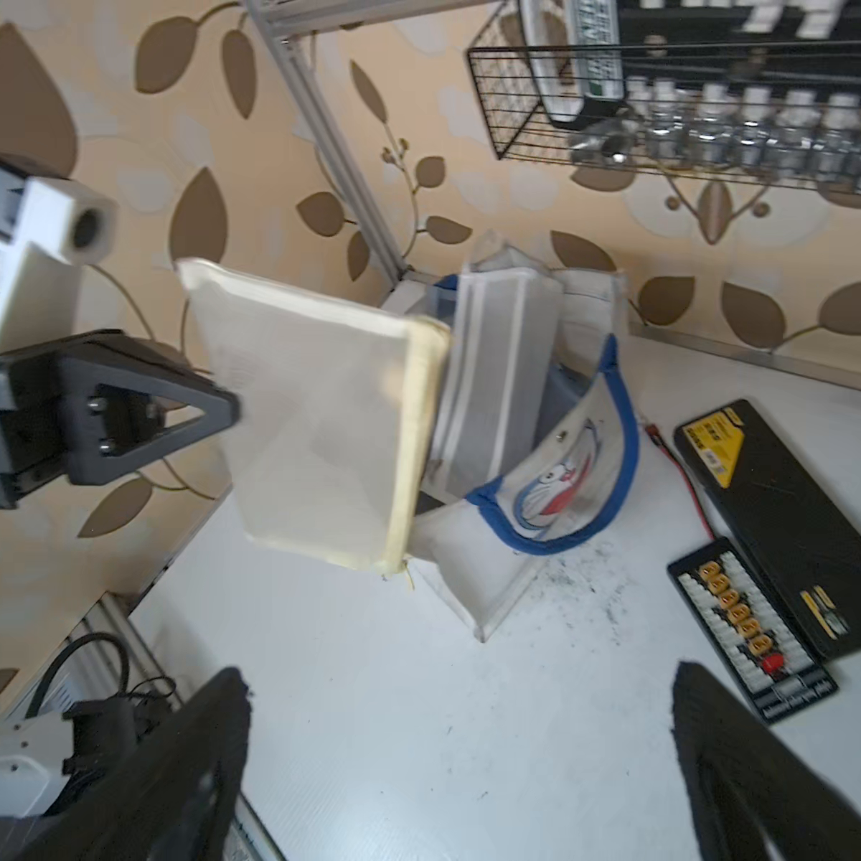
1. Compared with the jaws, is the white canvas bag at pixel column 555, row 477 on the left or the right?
Right
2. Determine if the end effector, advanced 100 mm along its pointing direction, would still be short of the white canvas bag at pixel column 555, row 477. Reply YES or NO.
YES
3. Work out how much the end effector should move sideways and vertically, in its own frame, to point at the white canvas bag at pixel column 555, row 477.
Right 89 mm, down 139 mm
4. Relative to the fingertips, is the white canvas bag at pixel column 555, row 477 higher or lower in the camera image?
Higher
